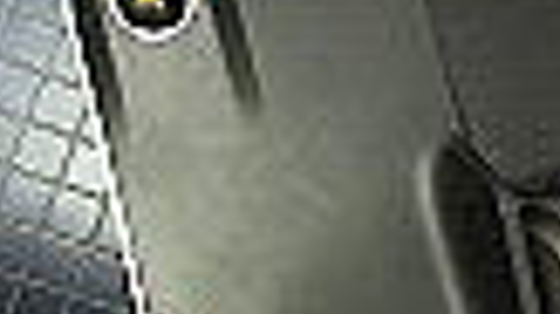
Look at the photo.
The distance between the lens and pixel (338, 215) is 15.0 in.
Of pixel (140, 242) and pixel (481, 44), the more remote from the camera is pixel (481, 44).
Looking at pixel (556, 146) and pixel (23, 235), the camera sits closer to pixel (556, 146).
